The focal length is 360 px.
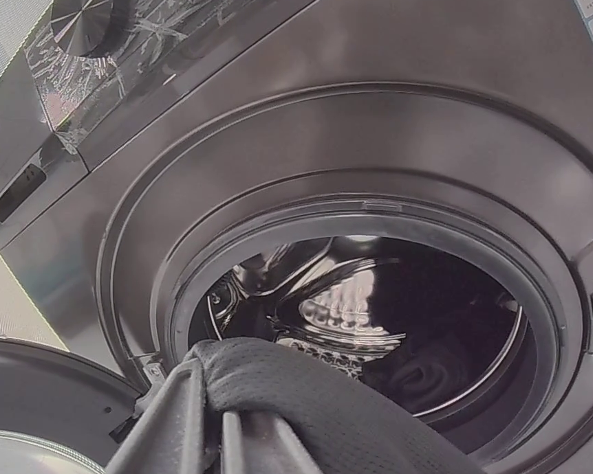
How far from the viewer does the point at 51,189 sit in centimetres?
24.3

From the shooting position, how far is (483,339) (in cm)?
42.6

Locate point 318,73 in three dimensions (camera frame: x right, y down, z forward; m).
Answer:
(0.014, -0.083, 0.173)

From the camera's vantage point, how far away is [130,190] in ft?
0.763

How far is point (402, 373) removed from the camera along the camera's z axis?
17.17 inches

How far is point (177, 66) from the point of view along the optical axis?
178 mm

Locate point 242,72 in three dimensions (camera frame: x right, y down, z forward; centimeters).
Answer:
(-2.6, -8.8, 17.8)

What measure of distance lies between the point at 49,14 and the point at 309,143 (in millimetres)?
204

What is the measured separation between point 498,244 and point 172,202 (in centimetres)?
20.9

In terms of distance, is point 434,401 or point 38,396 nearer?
point 38,396

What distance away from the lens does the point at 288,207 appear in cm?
22.0

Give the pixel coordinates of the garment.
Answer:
(369, 446)

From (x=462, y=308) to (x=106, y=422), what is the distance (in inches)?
18.32

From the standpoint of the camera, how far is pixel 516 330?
0.320 m

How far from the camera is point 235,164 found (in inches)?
8.44

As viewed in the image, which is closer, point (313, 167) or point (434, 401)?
point (313, 167)

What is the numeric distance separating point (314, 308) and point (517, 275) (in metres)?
0.446

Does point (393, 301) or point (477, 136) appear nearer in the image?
point (477, 136)
